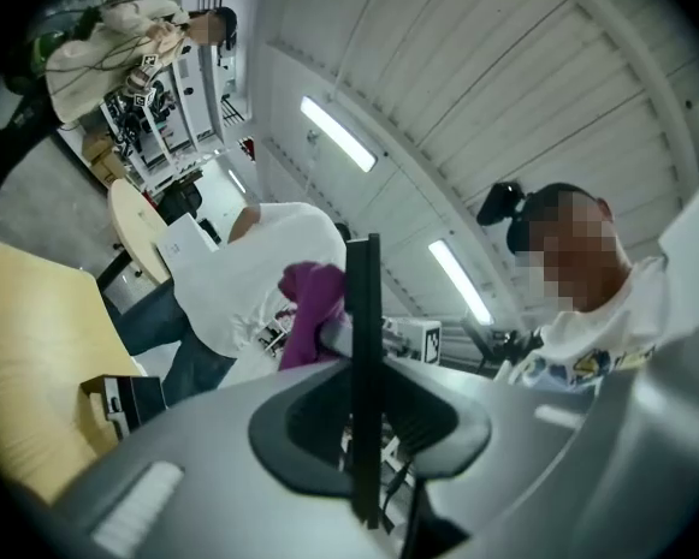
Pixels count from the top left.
Question: What's farther from the viewpoint: the spot at 437,272 or the spot at 390,188?
Answer: When the spot at 437,272 and the spot at 390,188 are compared by camera distance, the farther is the spot at 437,272.

Question: What's the depth to the spot at 246,143?
Answer: From where the picture was taken, the spot at 246,143 is about 14.7 feet away.

Question: depth of the spot at 371,390
Answer: The z-distance from the camera to the spot at 371,390 is 0.3 feet.

Question: So is the spot at 483,304 further from the camera than 9 feet, would you say? True or false?
Answer: False

Question: From the camera, how far is the spot at 297,143?
Answer: The spot at 297,143 appears at a camera distance of 8.5 feet.

Question: What's the distance from my viewpoint to the spot at 516,290?
Answer: The spot at 516,290 is at a depth of 5.2 feet.

